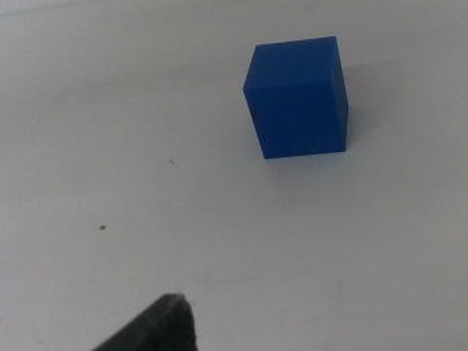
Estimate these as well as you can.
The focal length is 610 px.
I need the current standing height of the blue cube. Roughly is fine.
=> about 50 mm
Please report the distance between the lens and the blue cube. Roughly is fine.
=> about 334 mm
